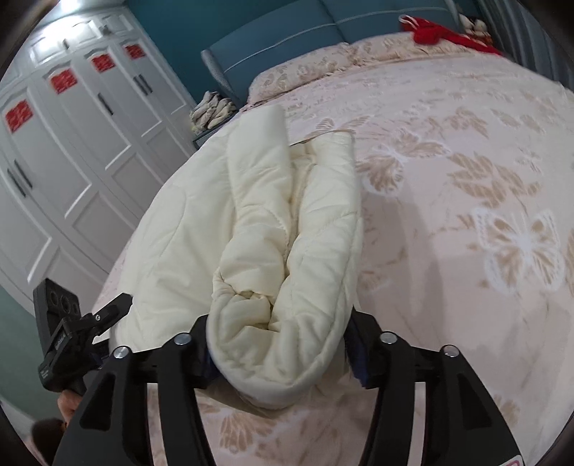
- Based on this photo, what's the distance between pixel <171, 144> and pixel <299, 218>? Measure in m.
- As the crow flies, pixel <171, 144> to pixel <299, 218> is 1.765 meters.
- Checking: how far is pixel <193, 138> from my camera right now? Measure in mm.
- From the viewpoint of this photo, pixel <193, 138> is 1655 millimeters away.
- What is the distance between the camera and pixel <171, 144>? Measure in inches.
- The distance between the lens and pixel <171, 144> is 56.8 inches.
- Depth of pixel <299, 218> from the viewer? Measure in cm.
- The depth of pixel <299, 218> is 12.3 centimeters.
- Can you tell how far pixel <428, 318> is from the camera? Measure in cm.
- Pixel <428, 318> has a depth from the camera of 13.0 centimeters.
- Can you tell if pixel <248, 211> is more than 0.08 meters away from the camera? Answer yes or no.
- Yes
